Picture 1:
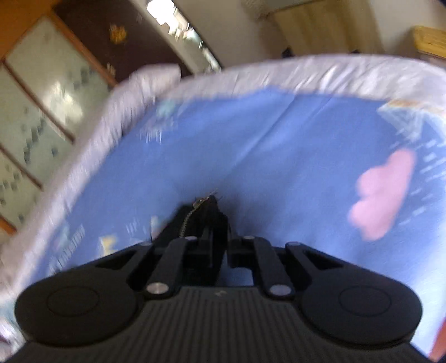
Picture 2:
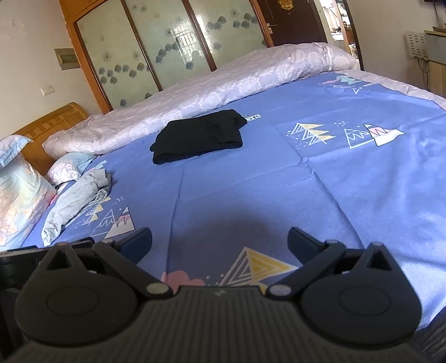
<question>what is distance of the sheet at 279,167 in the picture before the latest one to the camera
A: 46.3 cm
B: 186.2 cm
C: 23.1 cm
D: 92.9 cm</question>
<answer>C</answer>
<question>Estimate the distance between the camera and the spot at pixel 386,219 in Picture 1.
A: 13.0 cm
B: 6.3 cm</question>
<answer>A</answer>
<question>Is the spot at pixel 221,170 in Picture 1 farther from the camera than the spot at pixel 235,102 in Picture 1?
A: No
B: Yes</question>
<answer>A</answer>
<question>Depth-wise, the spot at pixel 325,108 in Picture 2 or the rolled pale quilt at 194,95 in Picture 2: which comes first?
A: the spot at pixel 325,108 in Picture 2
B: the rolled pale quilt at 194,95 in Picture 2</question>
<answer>A</answer>
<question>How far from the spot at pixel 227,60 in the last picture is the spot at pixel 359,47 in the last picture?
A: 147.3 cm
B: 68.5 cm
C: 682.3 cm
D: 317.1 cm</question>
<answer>A</answer>
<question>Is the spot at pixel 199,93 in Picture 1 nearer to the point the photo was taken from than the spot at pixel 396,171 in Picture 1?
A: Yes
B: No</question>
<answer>B</answer>
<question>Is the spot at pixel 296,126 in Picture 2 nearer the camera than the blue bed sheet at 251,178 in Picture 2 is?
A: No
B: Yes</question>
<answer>A</answer>
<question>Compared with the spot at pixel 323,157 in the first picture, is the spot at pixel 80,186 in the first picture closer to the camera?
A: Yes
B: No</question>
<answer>B</answer>
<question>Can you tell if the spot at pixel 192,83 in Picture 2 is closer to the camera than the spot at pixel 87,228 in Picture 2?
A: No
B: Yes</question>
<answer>A</answer>
